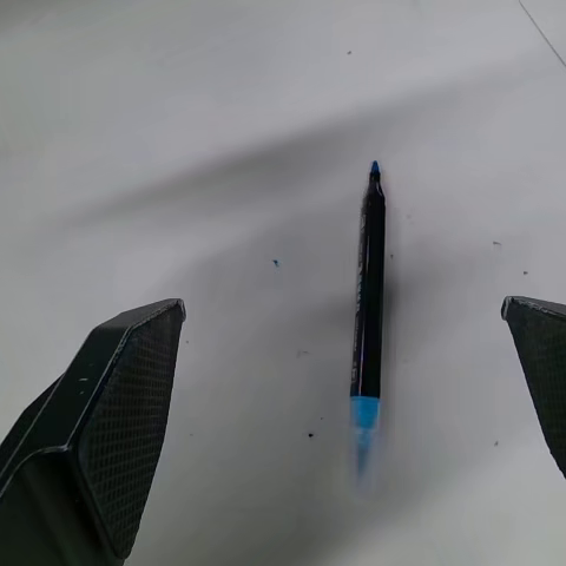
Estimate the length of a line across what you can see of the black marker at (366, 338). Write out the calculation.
True size ~ 13.1 cm
Opposite edges: (362, 472), (372, 165)
Apparent size = sqrt((372 - 362)**2 + (472 - 165)**2) = 307 px
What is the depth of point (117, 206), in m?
0.193
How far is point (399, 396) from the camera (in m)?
0.176
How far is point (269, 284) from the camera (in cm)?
18.9
